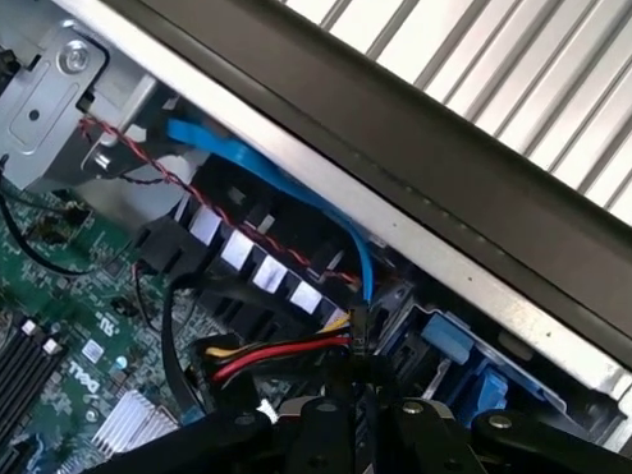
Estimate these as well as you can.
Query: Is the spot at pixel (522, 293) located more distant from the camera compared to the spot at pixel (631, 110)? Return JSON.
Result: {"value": false}
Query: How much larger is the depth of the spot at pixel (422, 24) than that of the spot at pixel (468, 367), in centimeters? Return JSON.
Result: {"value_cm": 13.8}
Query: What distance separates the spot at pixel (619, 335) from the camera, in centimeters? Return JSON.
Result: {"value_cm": 14.5}
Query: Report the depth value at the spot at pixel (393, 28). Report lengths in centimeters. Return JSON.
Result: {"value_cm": 34.1}
